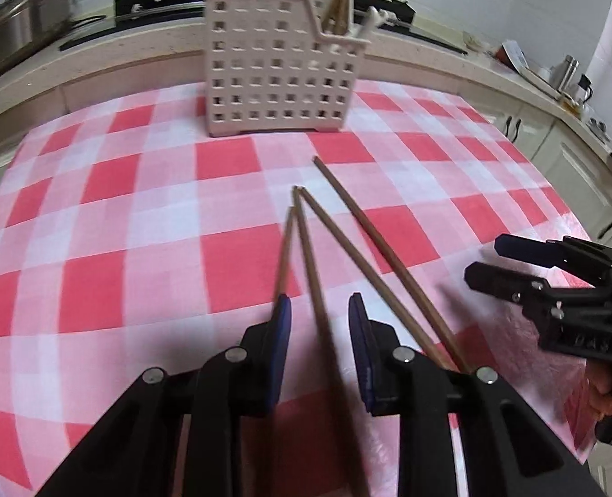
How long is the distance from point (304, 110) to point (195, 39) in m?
0.19

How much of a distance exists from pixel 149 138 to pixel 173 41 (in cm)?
14.3

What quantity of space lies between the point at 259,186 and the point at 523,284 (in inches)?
7.72

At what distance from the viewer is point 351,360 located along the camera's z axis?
0.15m

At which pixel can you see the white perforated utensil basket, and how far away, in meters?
(275, 73), 0.208 meters

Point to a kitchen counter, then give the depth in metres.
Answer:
(434, 50), 0.350 metres

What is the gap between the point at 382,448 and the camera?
4.63 inches

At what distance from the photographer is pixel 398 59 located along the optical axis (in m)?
0.36

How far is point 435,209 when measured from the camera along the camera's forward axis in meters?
0.23

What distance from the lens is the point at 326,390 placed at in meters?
0.14

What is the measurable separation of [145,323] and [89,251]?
77mm

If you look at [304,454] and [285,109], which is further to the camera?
[285,109]

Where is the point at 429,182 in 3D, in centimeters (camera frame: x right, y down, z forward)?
(12.3, -6.5, 25.4)

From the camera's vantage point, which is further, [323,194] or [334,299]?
[323,194]

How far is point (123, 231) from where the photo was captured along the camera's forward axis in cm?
17.4

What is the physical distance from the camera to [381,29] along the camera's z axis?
14.24 inches

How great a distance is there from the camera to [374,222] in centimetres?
21.0

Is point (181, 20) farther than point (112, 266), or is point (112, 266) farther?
point (181, 20)

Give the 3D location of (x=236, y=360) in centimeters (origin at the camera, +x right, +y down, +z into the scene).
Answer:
(-2.2, 3.5, 8.1)
